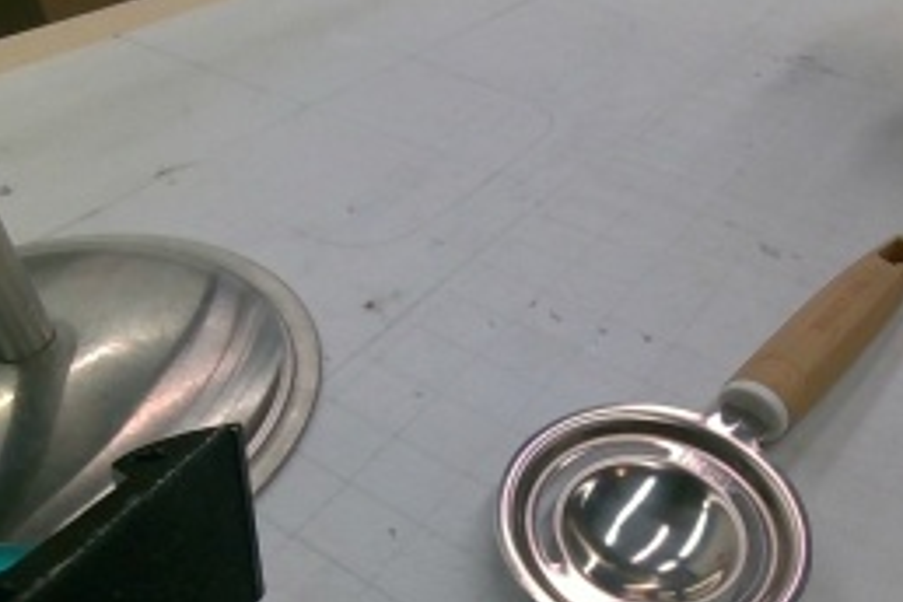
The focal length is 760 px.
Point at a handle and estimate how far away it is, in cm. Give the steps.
Location: (803, 358)
Edge pixels: (804, 305), (856, 357)
Apparent size = sqrt((856 - 804)^2 + (357 - 305)^2) = 74 px
Real size: about 2.2 cm
Distance from the camera = focal length * real size / apparent size = 760 * 2.2 / 74 = 22.6 cm
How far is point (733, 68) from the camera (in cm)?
40.9
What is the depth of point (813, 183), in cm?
32.3
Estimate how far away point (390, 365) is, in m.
0.224
